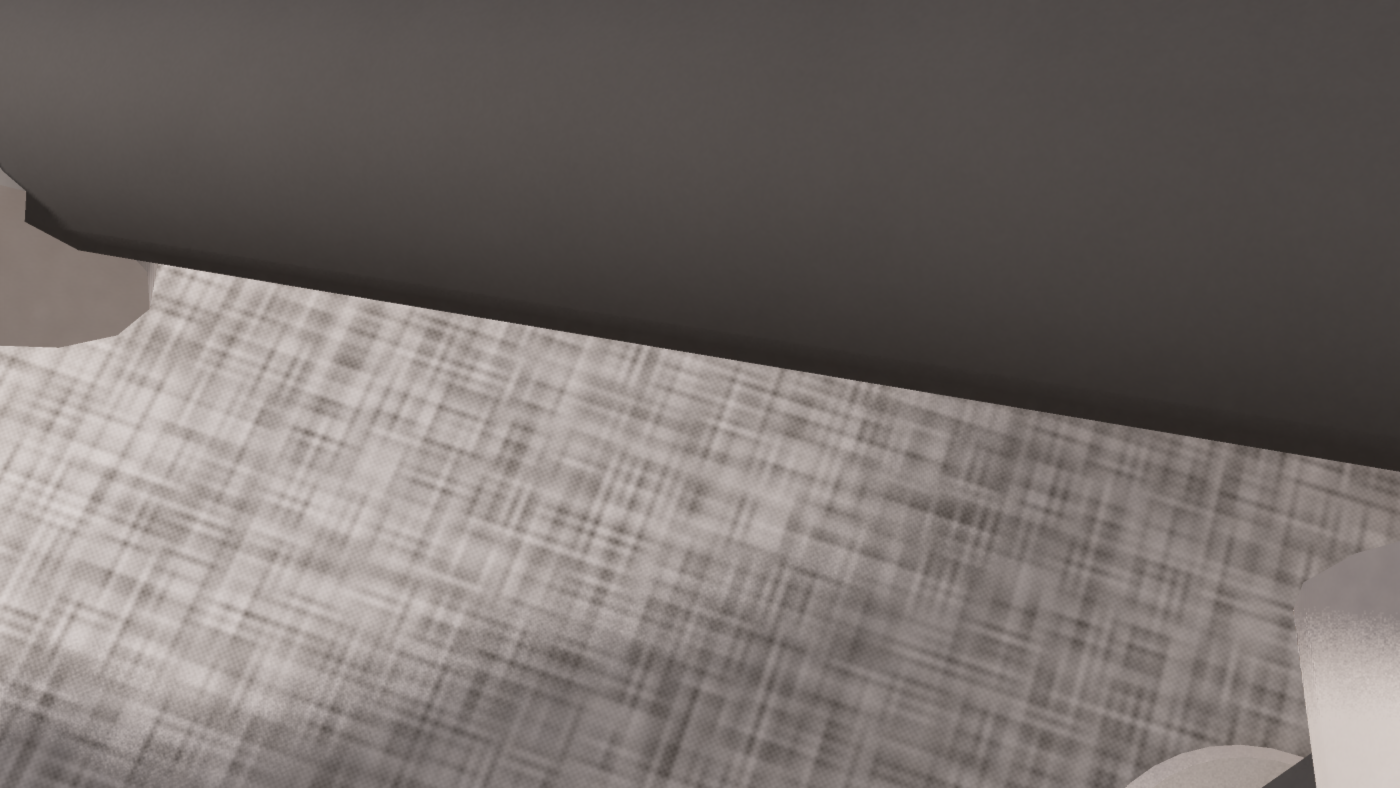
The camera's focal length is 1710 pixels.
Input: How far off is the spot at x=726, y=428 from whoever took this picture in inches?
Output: 19.1 inches
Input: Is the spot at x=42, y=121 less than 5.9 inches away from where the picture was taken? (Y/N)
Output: N
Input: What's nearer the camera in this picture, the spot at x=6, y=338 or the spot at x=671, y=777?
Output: the spot at x=6, y=338
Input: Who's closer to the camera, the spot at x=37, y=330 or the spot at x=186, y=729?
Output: the spot at x=37, y=330
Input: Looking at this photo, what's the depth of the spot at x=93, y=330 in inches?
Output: 13.2 inches
